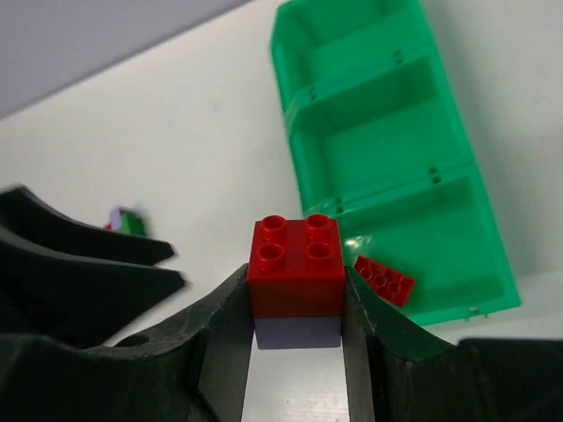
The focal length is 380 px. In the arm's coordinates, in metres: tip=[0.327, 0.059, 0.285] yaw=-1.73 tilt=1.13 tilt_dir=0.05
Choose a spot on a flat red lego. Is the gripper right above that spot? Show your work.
Flat red lego: at (384, 280)
Where the gripper would land: (299, 273)
Error right in the picture ≈ -0.022 m (as if seen from straight overhead; perspective puts the point's pixel right of the landing spot)
Error up in the picture ≈ 0.013 m
Picture right, in the arm's axes = (cos(yaw), sin(yaw)) = (cos(-1.73), sin(-1.73)) = (-0.159, -0.987)
Picture up, in the arm's axes = (-sin(yaw), cos(yaw)) = (0.987, -0.159)
Move = error right · picture right + error up · picture up = -0.022 · (-0.159, -0.987) + 0.013 · (0.987, -0.159) = (0.016, 0.020) m
Target = tip + move = (0.327, 0.059) + (0.016, 0.020) = (0.343, 0.079) m
Length of the move = √(0.016² + 0.020²) = 0.026 m
Lined up (within 0.02 m)? 0.026 ≥ 0.02, so no
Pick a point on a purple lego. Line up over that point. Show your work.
Purple lego: at (297, 331)
Where the gripper would land: (299, 273)
Error right in the picture ≈ 0.003 m
Error up in the picture ≈ -0.022 m
Picture right, in the arm's axes = (cos(yaw), sin(yaw)) = (cos(-1.73), sin(-1.73)) = (-0.159, -0.987)
Picture up, in the arm's axes = (-sin(yaw), cos(yaw)) = (0.987, -0.159)
Move = error right · picture right + error up · picture up = 0.003 · (-0.159, -0.987) + (-0.022) · (0.987, -0.159) = (-0.022, 0.001) m
Target = tip + move = (0.327, 0.059) + (-0.022, 0.001) = (0.305, 0.060) m
Length of the move = √((-0.022)² + 0.001²) = 0.022 m
Lined up to begin with (within 0.02 m)? 0.022 ≥ 0.02, so no
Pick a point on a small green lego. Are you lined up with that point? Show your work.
Small green lego: at (129, 221)
Where the gripper would land: (299, 273)
Error right in the picture ≈ -0.377 m
Error up in the picture ≈ 0.101 m
Picture right, in the arm's axes = (cos(yaw), sin(yaw)) = (cos(-1.73), sin(-1.73)) = (-0.159, -0.987)
Picture up, in the arm's axes = (-sin(yaw), cos(yaw)) = (0.987, -0.159)
Move = error right · picture right + error up · picture up = -0.377 · (-0.159, -0.987) + 0.101 · (0.987, -0.159) = (0.160, 0.356) m
Target = tip + move = (0.327, 0.059) + (0.160, 0.356) = (0.487, 0.415) m
Length of the move = √(0.160² + 0.356²) = 0.390 m
Lined up (within 0.02 m)? 0.390 ≥ 0.02, so no
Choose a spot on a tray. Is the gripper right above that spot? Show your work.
Tray: at (381, 124)
Where the gripper would land: (299, 273)
Error right in the picture ≈ -0.022 m (as if seen from straight overhead; perspective puts the point's pixel right of the landing spot)
Error up in the picture ≈ 0.186 m
Picture right, in the arm's axes = (cos(yaw), sin(yaw)) = (cos(-1.73), sin(-1.73)) = (-0.159, -0.987)
Picture up, in the arm's axes = (-sin(yaw), cos(yaw)) = (0.987, -0.159)
Move = error right · picture right + error up · picture up = -0.022 · (-0.159, -0.987) + 0.186 · (0.987, -0.159) = (0.187, -0.008) m
Target = tip + move = (0.327, 0.059) + (0.187, -0.008) = (0.514, 0.051) m
Length of the move = √(0.187² + (-0.008)²) = 0.187 m
Lined up (within 0.02 m)? 0.187 ≥ 0.02, so no
